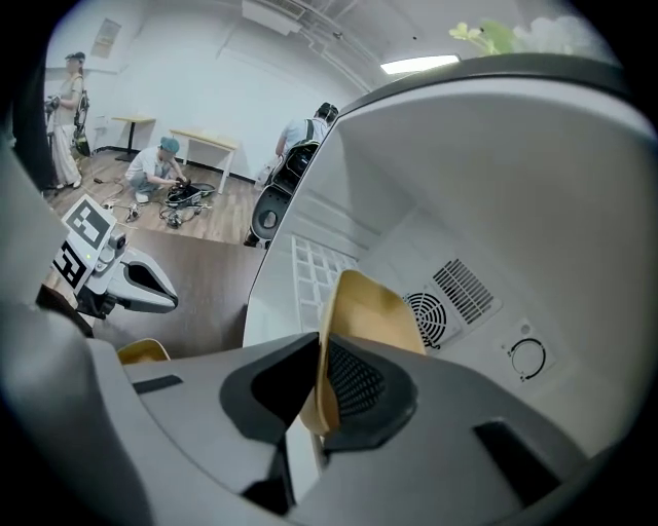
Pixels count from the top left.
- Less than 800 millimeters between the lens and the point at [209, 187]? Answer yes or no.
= No
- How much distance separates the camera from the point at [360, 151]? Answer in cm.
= 19.3
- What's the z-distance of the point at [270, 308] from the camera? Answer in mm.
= 368
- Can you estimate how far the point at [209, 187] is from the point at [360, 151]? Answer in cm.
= 250.0
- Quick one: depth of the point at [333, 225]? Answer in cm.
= 27.7
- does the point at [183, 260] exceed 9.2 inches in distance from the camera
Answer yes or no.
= Yes
